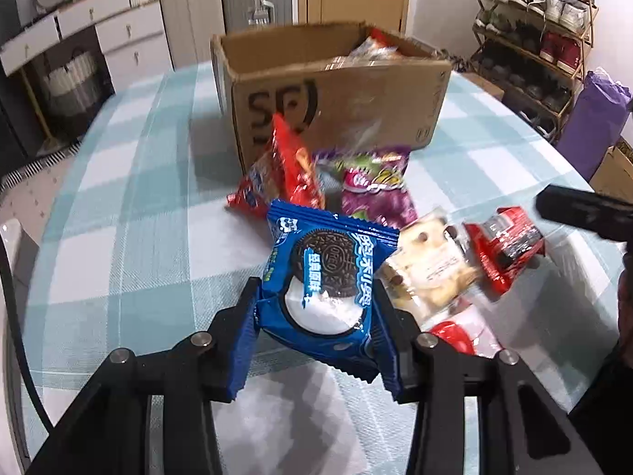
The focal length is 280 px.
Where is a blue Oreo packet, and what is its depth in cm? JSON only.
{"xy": [313, 306], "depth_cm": 9.8}
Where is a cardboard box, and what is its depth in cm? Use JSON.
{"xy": [364, 105], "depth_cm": 25.3}
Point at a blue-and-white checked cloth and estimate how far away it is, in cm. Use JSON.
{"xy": [144, 252], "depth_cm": 23.0}
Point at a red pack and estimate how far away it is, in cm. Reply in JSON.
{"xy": [507, 240], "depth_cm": 21.2}
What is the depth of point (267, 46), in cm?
33.9
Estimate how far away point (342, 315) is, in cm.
9.7
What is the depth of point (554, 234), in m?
0.245
